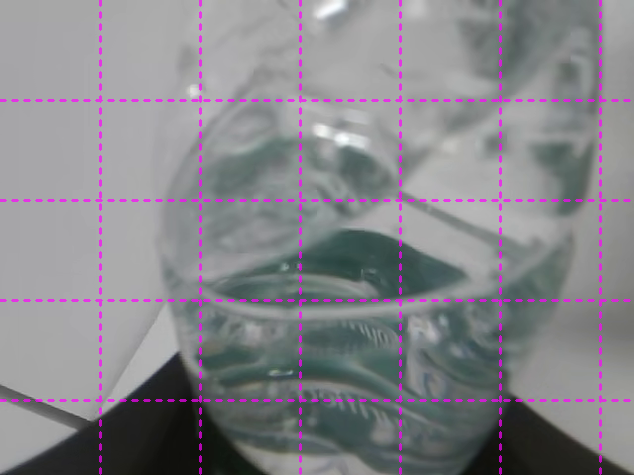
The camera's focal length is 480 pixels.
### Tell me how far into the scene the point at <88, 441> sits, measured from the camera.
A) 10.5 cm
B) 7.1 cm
B

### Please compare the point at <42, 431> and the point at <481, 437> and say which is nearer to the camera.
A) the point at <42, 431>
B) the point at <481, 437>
B

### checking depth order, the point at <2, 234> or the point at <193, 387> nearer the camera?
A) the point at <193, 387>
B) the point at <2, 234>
A

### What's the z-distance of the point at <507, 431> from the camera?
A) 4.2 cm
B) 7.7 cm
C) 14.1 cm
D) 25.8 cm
B

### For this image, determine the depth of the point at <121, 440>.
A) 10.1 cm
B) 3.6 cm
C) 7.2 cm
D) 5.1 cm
C

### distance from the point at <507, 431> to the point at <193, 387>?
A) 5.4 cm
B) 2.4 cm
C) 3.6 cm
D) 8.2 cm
A

